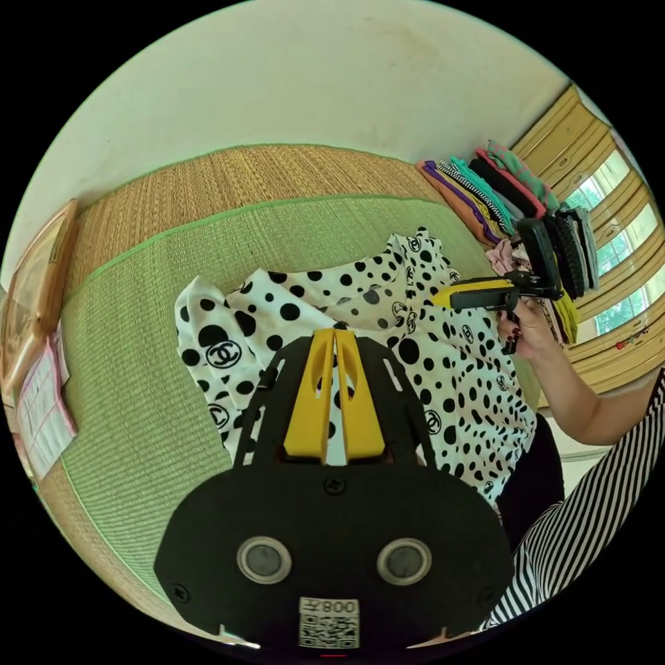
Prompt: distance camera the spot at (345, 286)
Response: around 11.4 inches

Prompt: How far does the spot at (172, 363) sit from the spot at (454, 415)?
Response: around 16.3 inches

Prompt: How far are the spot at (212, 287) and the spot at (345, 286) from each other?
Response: around 7.3 inches

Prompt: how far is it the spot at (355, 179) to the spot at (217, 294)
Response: around 18.6 inches

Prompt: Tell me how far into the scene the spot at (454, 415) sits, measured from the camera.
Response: around 10.7 inches

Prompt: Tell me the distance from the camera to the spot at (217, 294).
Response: around 7.3 inches

